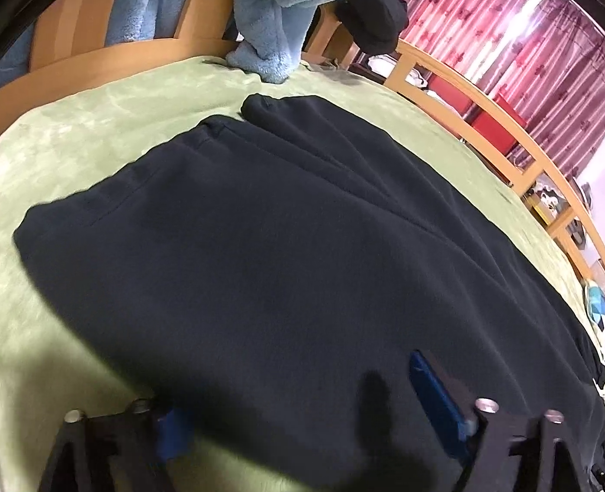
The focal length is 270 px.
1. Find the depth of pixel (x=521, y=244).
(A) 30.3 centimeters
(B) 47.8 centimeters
B
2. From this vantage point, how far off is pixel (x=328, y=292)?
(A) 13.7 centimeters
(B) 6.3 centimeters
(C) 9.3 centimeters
A
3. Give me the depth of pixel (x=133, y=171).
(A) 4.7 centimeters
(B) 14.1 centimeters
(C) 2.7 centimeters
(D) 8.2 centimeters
B
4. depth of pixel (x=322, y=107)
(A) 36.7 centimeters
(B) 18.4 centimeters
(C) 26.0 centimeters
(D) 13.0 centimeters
A
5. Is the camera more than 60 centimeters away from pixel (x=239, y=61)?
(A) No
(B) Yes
A
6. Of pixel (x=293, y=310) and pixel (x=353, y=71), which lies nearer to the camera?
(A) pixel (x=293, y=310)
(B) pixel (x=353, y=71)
A
